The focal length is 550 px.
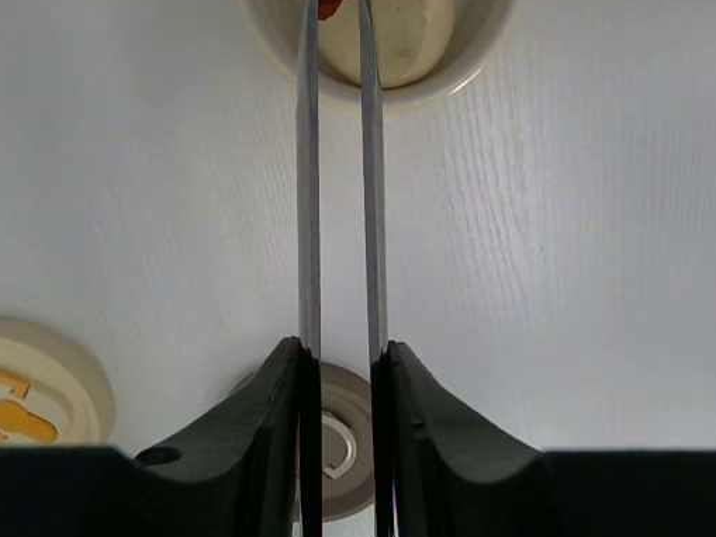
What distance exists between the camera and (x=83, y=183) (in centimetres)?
29.3

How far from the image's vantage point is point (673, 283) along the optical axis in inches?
11.98

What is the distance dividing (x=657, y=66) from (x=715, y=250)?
106 millimetres

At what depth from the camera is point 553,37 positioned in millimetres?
258

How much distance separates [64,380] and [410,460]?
30.2 cm

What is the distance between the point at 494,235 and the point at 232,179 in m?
0.143

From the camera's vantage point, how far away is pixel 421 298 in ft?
1.028

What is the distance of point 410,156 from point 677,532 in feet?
0.857

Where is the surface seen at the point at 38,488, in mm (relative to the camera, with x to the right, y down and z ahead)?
(-20, 13, 33)

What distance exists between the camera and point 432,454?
74 mm

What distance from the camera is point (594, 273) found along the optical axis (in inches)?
11.95

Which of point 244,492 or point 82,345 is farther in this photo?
point 82,345

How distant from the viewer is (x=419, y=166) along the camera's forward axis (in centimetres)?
28.4

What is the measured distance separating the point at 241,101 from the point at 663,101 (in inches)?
8.16

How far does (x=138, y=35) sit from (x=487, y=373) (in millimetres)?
263

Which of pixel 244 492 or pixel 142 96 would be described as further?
pixel 142 96

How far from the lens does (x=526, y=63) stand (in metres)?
0.263

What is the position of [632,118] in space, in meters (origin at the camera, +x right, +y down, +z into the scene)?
(0.136, -0.074, 0.271)

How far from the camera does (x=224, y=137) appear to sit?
0.281 m

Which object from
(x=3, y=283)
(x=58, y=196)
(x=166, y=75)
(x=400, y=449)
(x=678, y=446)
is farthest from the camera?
(x=678, y=446)

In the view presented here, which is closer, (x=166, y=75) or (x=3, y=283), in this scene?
(x=166, y=75)

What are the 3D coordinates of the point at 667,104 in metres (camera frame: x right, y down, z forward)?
(0.151, -0.080, 0.268)

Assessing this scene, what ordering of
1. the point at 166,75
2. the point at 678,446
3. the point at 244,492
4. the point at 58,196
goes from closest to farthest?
the point at 244,492 → the point at 166,75 → the point at 58,196 → the point at 678,446
